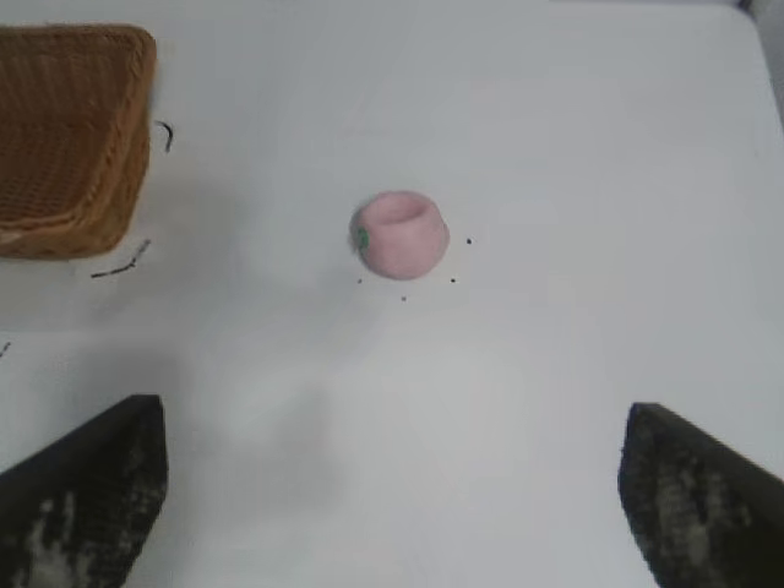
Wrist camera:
(1) Distance of the peach near [401, 234] relative to the basket near [75, 147]? Answer in centimetres. Round it.
Solution: 28 cm
(2) which is deeper the peach near [401, 234] or the basket near [75, 147]
Solution: The basket
(3) Give your best guess for how wide the peach near [401, 234] is. Answer in centimetres. Round it.
Solution: 6 cm
